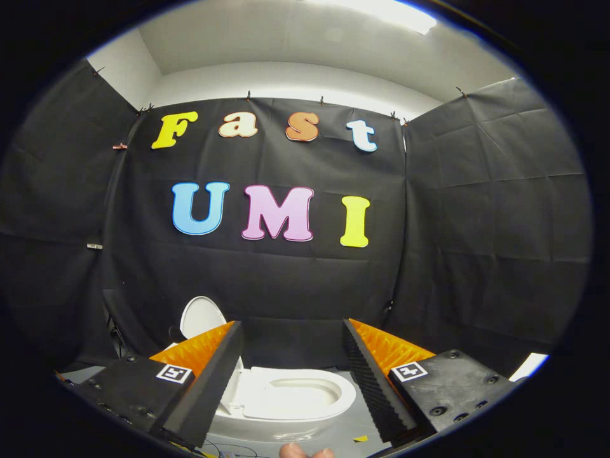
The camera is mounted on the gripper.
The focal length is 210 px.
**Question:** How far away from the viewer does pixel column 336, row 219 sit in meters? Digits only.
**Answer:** 1.076

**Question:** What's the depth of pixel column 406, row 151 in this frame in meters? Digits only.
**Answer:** 1.248

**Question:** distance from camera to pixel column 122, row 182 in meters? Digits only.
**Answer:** 0.864

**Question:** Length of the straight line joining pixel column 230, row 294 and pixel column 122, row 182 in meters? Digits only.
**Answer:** 1.018

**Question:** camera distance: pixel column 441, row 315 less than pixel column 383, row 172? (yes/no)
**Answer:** yes

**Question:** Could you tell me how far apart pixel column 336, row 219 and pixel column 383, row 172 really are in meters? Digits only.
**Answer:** 0.484

